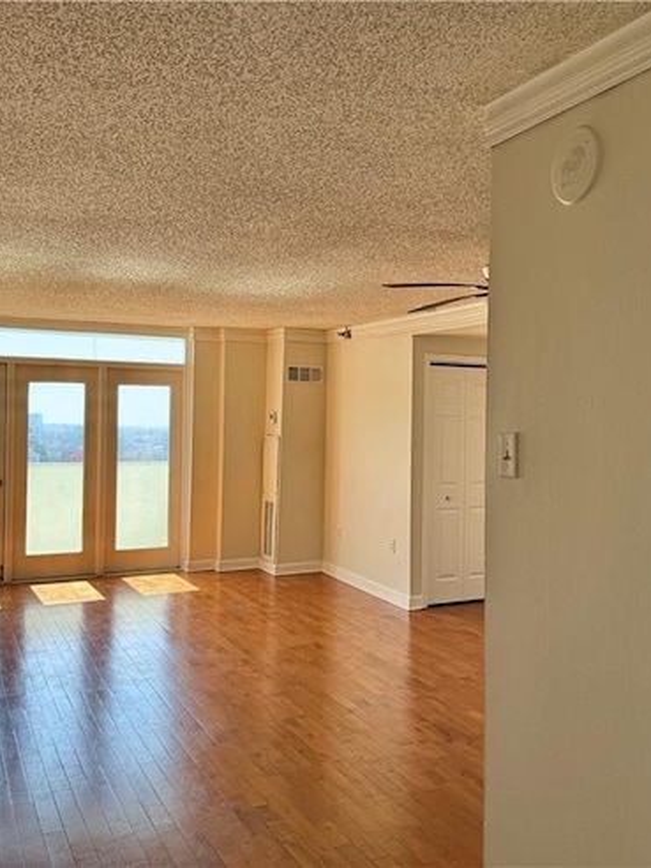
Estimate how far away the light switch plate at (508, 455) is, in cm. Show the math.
Edges: (509, 432), (508, 478)
Actual size ≈ 12.7 cm
Apparent size = √((509 - 508)² + (478 - 432)²) = 46 px
Focal length ≈ 780 px
Depth = focal length × actual size / apparent size = 780 × 12.7 / 46 = 215.3 cm
